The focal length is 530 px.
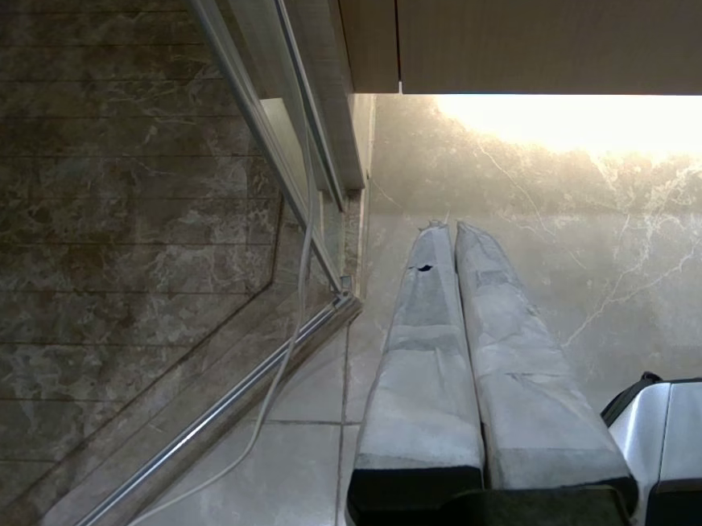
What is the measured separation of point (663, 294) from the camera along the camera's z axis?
75.0 cm

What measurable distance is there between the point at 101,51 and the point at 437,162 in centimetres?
64.3

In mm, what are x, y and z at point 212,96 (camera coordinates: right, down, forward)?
(-240, -289, 950)

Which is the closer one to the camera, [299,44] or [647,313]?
[299,44]

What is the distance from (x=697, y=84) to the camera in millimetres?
600

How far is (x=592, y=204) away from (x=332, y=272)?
43.7cm

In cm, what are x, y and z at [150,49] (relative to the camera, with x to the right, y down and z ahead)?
(-36.0, -38.5, 99.9)

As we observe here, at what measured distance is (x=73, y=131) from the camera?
953 millimetres

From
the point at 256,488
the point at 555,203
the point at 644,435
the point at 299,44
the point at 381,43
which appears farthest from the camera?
the point at 555,203

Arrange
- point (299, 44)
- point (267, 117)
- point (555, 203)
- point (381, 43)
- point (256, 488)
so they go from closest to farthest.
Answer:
point (267, 117)
point (299, 44)
point (381, 43)
point (256, 488)
point (555, 203)

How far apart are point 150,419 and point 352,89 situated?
0.514m

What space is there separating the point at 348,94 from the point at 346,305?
0.290 meters

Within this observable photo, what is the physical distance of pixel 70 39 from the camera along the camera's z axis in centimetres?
102.8

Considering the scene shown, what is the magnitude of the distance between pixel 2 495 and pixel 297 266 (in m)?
0.485

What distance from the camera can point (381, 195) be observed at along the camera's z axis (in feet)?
2.828

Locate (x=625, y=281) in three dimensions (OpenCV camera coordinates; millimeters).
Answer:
(414, 28, 764)

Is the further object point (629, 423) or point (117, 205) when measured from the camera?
point (117, 205)

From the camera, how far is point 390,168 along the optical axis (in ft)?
2.879

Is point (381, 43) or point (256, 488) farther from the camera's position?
point (256, 488)

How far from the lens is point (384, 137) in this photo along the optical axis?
0.899 m

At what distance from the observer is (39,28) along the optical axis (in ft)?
3.434

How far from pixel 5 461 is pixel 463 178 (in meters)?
0.767

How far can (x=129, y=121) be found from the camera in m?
0.948
